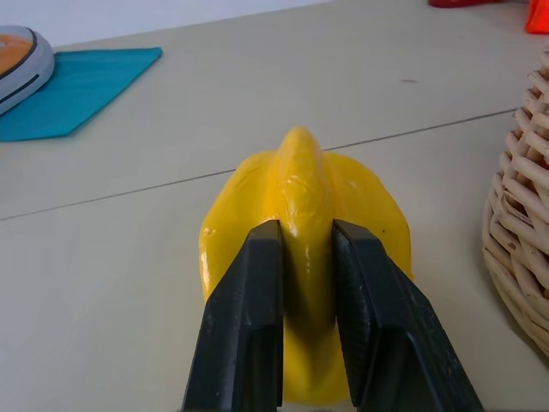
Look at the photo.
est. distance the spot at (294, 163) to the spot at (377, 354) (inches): 2
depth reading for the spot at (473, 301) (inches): 5
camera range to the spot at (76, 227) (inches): 8
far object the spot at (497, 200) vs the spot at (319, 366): spot at (497, 200)
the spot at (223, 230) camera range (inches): 4
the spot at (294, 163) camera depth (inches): 4
